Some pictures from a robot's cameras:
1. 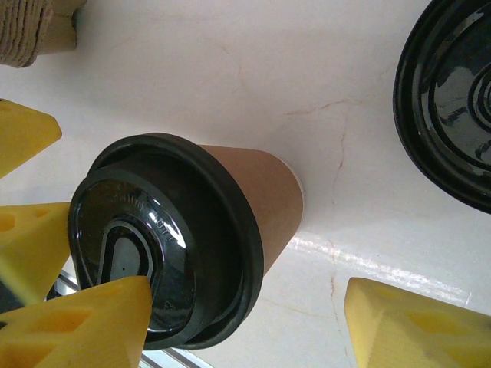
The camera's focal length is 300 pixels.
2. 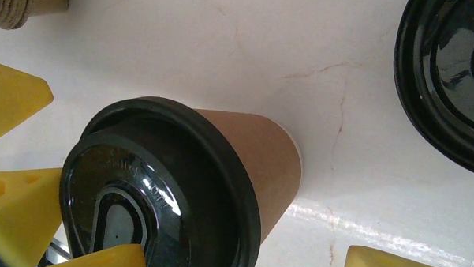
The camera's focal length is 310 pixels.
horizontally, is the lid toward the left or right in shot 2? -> Left
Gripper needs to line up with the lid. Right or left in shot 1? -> Left
